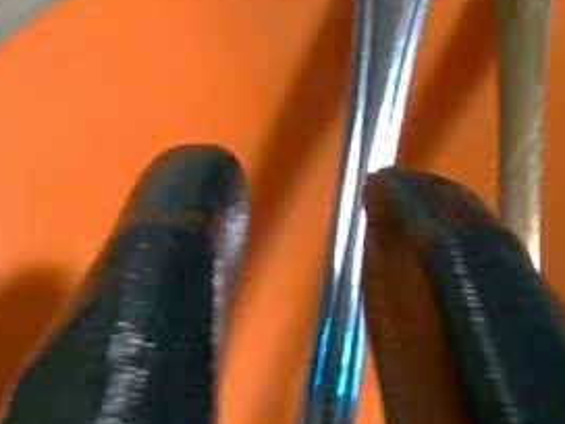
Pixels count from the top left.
(1) Please report how much more distance separates the camera from the surface at <383, 19> than from the surface at <196, 150>.
Solution: 1.1 inches
(2) From the surface at <408, 102>, how far is the surface at <266, 113>?
Solution: 0.9 inches
(3) Range to the surface at <345, 265>?
Solution: 5.2 inches
(4) Distance, the surface at <345, 265> to the surface at <196, 150>?
Solution: 1.6 inches
